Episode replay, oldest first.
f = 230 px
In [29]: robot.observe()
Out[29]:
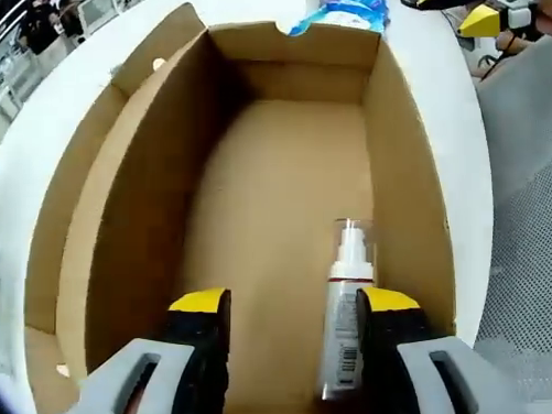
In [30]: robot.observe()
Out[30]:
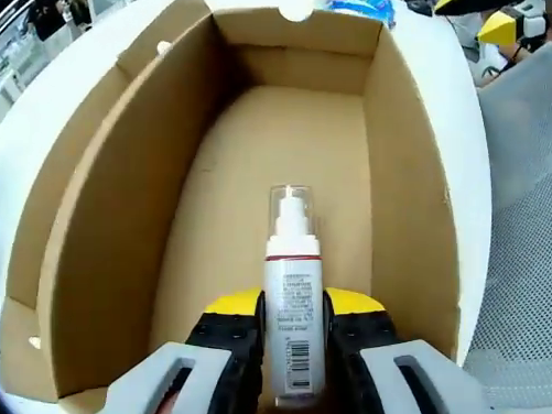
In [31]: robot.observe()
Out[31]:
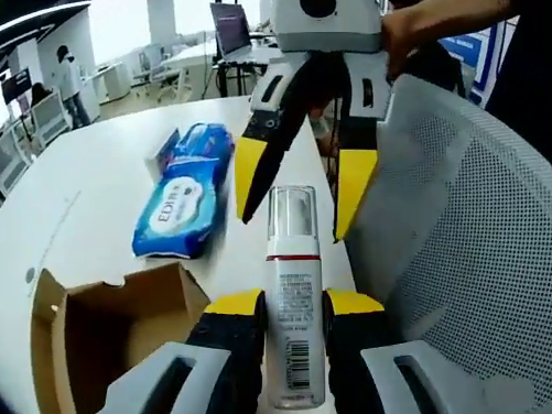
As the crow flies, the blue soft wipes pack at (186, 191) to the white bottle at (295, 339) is 11.6 inches.
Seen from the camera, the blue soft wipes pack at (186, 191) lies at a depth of 13.1 inches.
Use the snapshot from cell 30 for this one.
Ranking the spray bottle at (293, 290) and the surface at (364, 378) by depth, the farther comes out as the spray bottle at (293, 290).
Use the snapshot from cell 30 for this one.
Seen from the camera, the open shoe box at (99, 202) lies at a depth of 3.6 inches.
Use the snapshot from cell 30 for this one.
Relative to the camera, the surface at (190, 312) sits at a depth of 5.4 inches.
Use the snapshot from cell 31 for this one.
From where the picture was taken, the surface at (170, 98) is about 117.6 inches away.
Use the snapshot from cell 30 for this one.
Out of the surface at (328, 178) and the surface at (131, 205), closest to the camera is the surface at (131, 205).
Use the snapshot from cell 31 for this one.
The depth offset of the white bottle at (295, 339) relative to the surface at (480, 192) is -2.4 inches.
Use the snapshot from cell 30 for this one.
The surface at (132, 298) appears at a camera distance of 4.7 inches.
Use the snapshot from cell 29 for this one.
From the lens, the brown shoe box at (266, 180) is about 7.4 inches away.
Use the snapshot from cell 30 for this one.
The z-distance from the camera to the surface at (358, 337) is 2.7 inches.
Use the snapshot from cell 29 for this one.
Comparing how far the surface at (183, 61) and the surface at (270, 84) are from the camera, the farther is the surface at (270, 84).
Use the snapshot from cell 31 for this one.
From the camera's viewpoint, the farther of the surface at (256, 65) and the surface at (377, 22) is the surface at (256, 65).
